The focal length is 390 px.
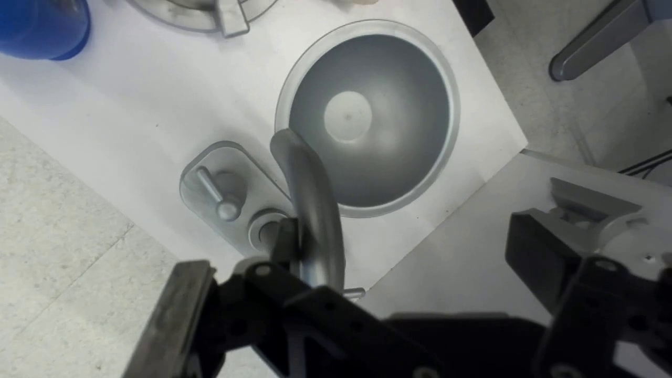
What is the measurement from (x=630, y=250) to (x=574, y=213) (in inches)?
1.89

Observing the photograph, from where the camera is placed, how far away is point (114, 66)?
261 millimetres

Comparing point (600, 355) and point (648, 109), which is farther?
point (648, 109)

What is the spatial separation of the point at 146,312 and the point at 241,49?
25.48 inches

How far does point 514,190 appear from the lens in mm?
337

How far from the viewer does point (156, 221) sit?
0.298m

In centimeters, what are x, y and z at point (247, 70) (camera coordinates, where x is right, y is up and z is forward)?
(-6.6, 8.9, 28.4)

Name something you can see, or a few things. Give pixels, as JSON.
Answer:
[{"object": "spout", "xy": [317, 210]}]

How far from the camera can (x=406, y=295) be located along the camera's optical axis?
1.075 ft

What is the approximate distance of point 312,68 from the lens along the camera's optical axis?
292 millimetres

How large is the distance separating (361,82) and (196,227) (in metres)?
0.180

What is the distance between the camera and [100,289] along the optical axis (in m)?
0.709

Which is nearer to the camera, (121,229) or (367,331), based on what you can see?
(367,331)

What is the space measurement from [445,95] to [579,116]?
838mm

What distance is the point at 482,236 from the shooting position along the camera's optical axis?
1.054 feet

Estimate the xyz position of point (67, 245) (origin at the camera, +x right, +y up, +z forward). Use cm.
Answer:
(-47.2, -9.7, 67.6)

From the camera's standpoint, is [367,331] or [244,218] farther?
[244,218]

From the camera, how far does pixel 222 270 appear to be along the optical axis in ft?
1.063
